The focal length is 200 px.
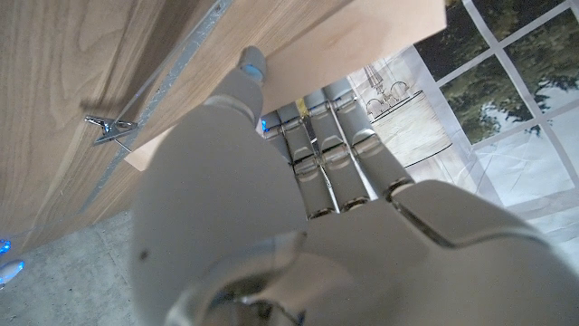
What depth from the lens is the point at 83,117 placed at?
258 mm

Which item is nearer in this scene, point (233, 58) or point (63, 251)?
point (233, 58)

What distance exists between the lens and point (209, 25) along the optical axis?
24.3 cm

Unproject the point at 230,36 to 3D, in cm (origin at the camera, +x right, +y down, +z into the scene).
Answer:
(-7.6, -16.8, 28.1)

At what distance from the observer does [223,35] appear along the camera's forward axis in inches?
10.66

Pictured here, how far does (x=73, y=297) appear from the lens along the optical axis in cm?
64.1

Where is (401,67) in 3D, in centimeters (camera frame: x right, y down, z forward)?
(22.0, -17.5, 38.1)

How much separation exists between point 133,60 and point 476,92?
1.662ft

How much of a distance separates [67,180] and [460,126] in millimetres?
719

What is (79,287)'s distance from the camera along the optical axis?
657 millimetres

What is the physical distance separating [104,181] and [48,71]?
362mm

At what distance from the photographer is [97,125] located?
286 mm

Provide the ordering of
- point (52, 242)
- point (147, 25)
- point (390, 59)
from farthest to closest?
1. point (52, 242)
2. point (390, 59)
3. point (147, 25)

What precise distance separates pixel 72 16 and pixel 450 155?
529 millimetres

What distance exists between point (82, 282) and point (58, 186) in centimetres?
50.4

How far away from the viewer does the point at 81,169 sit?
36.5 centimetres

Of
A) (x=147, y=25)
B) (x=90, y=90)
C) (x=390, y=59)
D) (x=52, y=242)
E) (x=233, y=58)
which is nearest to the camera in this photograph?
(x=147, y=25)

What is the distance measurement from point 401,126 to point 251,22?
32.1 centimetres

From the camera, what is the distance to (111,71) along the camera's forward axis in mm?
223

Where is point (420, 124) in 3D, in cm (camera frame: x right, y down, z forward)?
(25.9, -7.6, 38.5)

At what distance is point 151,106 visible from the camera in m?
0.317

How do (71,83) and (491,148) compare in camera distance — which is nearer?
(71,83)

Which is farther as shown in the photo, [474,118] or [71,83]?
[474,118]
